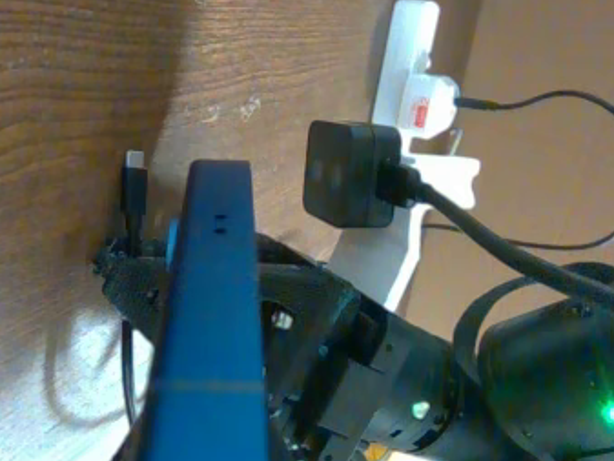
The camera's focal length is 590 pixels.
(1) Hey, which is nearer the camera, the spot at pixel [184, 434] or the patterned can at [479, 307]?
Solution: Patterned can not visible
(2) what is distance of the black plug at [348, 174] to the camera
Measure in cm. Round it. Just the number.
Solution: 24
